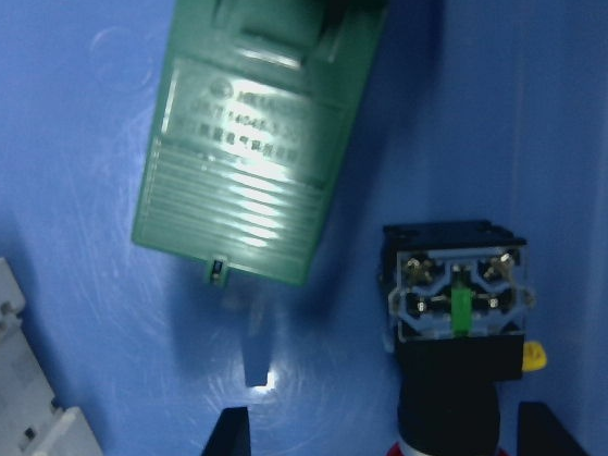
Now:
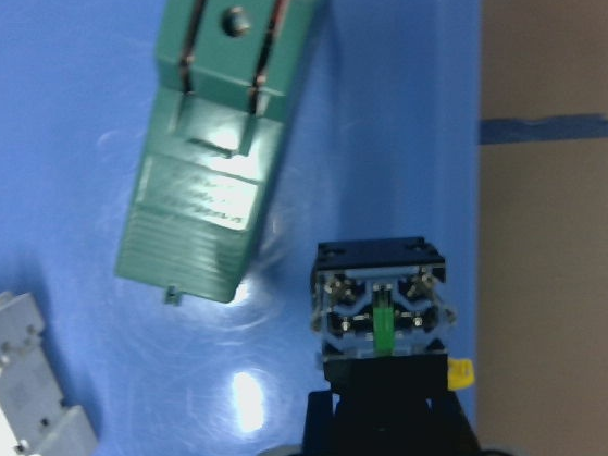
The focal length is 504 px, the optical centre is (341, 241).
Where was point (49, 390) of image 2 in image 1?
[35, 388]
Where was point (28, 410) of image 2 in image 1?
[5, 420]
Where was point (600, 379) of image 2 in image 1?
out of view
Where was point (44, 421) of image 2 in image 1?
[28, 433]
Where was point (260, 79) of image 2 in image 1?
out of view
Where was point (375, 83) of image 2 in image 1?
out of view
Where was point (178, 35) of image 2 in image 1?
out of view
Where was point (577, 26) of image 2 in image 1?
out of view
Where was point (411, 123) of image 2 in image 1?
[564, 26]
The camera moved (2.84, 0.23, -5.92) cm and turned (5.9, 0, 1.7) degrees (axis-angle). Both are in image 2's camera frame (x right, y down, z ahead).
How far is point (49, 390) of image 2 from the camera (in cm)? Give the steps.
Same point in image 1: (35, 388)
Lens distortion: small
Without the rotation = (35, 388) rotated by (-5.9, 0, -1.7) degrees = (29, 456)
Shift in y = 456 - 390 = 66 px
Pixels from centre = 456 - 241 = 215 px
Depth = (focal length × move down - pixels from centre × move ahead) / shift = (504 × 0.23 - 215 × (-5.92)) / 66 = (115.92 - (-1272.8)) / 66 = 1388.72 / 66 = 21.0 cm
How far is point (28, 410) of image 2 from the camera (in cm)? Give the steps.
Same point in image 1: (5, 420)
Lens distortion: small
Without the rotation = (5, 420) rotated by (-5.9, 0, -1.7) degrees = (-4, 491)
Shift in y = 491 - 410 = 81 px
Pixels from centre = 491 - 241 = 250 px
Depth = (focal length × move down - pixels from centre × move ahead) / shift = (504 × 0.23 - 250 × (-5.92)) / 81 = (115.92 - (-1480)) / 81 = 1595.92 / 81 = 19.7 cm
